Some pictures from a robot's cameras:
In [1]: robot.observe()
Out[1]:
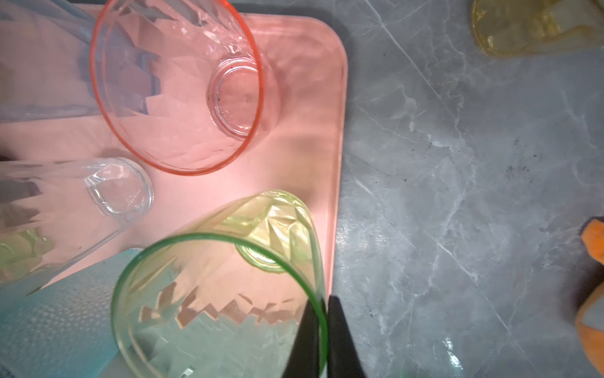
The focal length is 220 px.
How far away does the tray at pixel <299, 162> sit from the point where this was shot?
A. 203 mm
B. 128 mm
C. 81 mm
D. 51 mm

A. 203 mm

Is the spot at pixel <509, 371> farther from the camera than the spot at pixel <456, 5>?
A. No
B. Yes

B. Yes

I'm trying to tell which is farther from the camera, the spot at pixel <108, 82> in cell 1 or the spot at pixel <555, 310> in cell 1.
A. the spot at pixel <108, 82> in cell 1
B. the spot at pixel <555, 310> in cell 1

B. the spot at pixel <555, 310> in cell 1

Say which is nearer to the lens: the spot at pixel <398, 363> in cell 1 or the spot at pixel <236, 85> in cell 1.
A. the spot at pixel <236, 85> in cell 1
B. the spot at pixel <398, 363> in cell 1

A. the spot at pixel <236, 85> in cell 1

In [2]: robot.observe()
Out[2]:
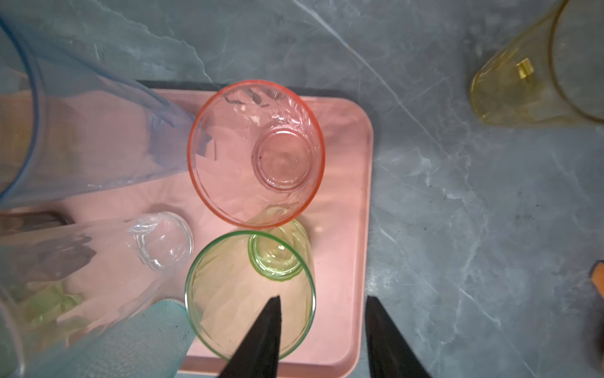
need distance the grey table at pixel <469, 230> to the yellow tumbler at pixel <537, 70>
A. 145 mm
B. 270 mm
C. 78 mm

A. 145 mm

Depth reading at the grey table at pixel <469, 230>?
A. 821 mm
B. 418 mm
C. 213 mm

C. 213 mm

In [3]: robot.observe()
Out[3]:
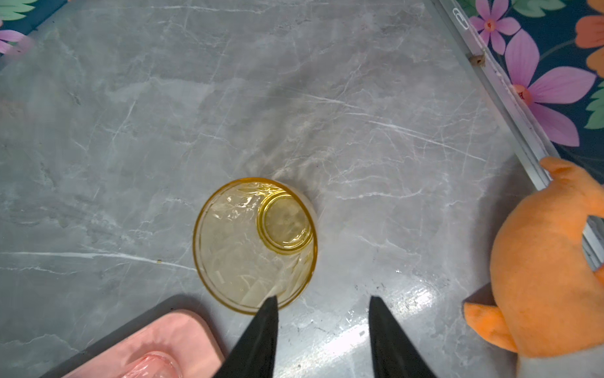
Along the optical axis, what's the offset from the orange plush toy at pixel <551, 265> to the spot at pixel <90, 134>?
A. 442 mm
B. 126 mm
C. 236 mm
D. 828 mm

B. 126 mm

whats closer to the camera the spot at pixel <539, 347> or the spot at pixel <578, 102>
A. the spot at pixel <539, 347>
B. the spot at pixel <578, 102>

A. the spot at pixel <539, 347>

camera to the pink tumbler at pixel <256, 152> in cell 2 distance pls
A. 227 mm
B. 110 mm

A. 227 mm

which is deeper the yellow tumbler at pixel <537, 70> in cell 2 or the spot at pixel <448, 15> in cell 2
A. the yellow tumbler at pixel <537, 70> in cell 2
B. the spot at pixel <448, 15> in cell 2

B. the spot at pixel <448, 15> in cell 2

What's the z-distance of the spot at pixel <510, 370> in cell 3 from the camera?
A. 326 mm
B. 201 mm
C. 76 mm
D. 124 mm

B. 201 mm

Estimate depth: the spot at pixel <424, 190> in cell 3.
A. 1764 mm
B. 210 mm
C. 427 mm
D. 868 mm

B. 210 mm

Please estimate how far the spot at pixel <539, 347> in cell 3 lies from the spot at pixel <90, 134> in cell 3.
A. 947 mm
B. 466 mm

B. 466 mm

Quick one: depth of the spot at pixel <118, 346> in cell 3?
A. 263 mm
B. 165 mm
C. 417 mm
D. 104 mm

A. 263 mm

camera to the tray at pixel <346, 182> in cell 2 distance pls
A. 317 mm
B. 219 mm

B. 219 mm

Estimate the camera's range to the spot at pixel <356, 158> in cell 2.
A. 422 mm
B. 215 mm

B. 215 mm

